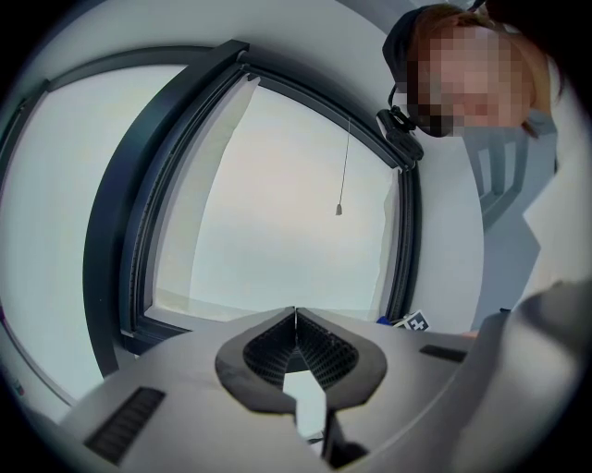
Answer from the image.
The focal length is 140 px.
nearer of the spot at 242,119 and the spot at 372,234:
the spot at 242,119
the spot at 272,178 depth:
14 in
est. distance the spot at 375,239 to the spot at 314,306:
13 in
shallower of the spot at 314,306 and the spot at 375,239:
the spot at 314,306
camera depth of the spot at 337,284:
17 in
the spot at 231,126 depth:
12 in
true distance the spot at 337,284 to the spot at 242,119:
23 in
